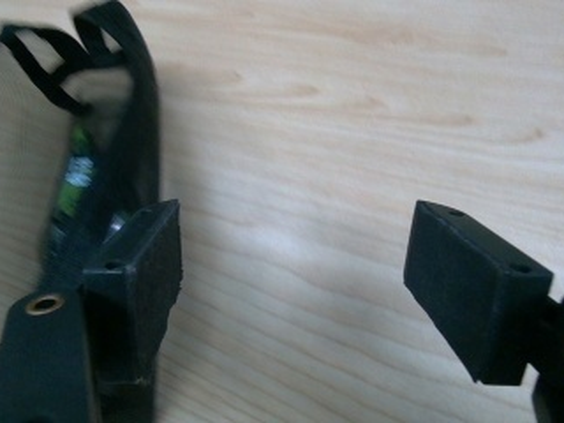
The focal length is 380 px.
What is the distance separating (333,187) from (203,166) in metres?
0.070

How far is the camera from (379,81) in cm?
22.6

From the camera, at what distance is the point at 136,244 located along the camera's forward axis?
0.077 m

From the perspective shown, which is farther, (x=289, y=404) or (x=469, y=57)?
(x=469, y=57)

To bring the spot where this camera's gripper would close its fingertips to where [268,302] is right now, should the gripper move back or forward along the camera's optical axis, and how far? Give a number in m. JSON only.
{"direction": "forward", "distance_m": 0.053}

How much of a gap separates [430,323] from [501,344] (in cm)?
8.5

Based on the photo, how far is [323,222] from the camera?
7.19 inches

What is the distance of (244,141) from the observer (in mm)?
211

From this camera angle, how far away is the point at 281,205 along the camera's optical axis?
0.189 m

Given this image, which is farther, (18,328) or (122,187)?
(122,187)

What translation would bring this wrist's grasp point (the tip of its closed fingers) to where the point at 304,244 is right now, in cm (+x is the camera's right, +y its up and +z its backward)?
(0.9, -0.9, -6.5)

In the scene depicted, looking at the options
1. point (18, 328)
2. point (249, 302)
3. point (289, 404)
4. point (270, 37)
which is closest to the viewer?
point (18, 328)

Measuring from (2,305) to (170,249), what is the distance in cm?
13.6

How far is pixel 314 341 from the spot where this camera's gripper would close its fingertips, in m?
0.064

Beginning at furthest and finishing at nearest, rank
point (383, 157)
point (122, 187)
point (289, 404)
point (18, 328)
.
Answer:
1. point (383, 157)
2. point (289, 404)
3. point (122, 187)
4. point (18, 328)

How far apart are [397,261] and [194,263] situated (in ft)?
0.299

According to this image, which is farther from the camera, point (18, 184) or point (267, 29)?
point (267, 29)

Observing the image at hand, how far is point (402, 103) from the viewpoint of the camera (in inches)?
8.52

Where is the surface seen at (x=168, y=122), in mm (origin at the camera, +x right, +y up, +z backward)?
(-68, 53, -223)

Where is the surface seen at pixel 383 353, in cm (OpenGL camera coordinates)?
(3.9, -5.5, -15.2)

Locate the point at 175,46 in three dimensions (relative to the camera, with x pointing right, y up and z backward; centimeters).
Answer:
(-7.4, 11.4, -26.0)

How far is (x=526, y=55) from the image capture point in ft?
0.748

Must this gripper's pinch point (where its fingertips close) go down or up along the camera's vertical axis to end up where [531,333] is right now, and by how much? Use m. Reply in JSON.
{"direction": "down", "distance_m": 0.017}

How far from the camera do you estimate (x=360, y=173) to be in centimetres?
19.5

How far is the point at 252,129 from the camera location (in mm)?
215

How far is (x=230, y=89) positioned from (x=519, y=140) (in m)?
0.159

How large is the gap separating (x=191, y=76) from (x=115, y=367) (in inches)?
8.23
